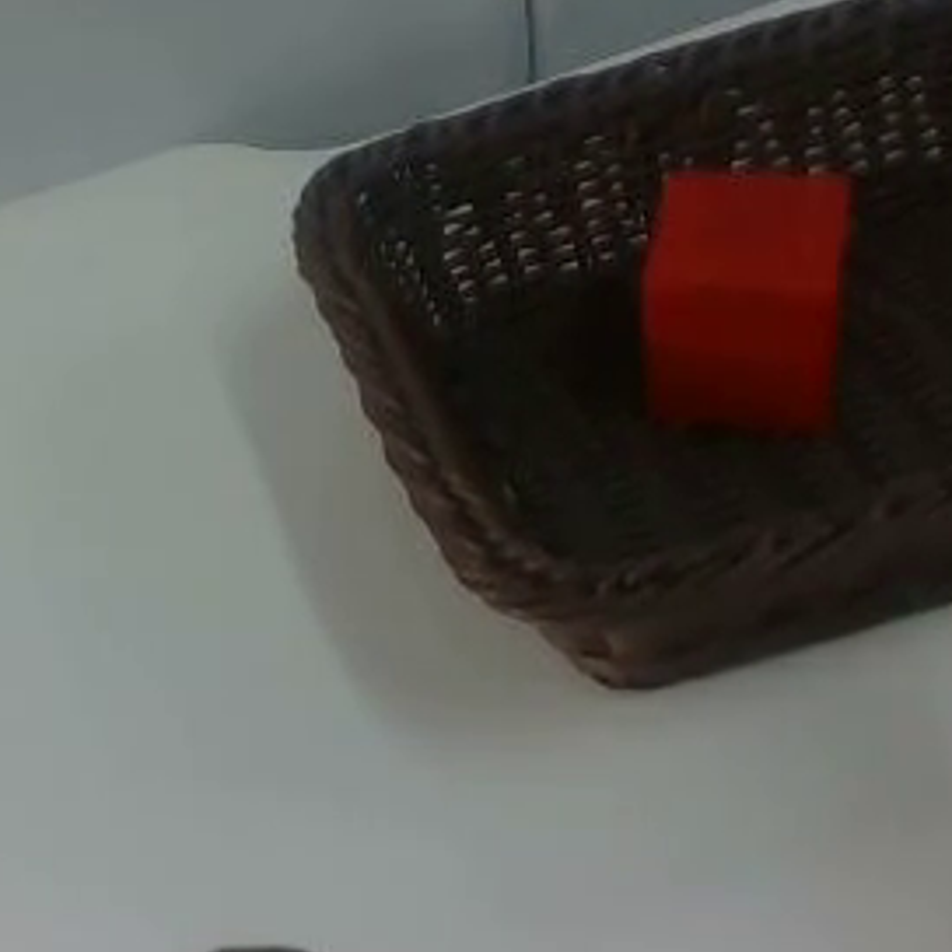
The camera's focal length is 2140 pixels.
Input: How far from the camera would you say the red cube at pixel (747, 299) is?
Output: ~55.5 cm
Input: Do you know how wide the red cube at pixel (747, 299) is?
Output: ~4.9 cm
